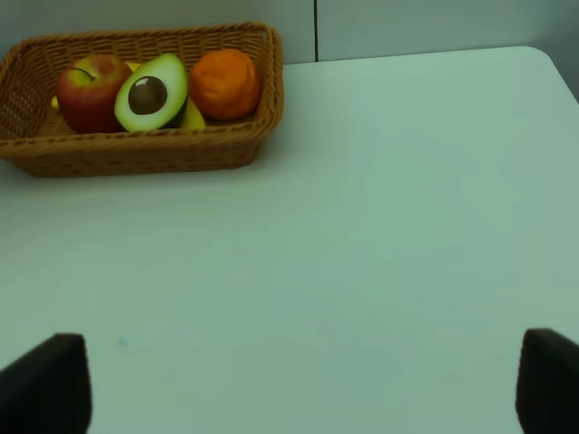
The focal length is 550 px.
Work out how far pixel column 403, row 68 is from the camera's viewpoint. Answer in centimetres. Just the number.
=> 66.9
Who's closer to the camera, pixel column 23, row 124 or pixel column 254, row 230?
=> pixel column 254, row 230
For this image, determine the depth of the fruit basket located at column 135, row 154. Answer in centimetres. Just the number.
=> 52.1
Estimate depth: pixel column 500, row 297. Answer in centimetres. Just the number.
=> 44.6
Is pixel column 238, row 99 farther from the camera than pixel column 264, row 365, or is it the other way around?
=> pixel column 238, row 99
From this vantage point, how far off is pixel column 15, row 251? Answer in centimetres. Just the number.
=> 49.4
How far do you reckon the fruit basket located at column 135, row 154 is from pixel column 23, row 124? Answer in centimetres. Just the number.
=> 15.4
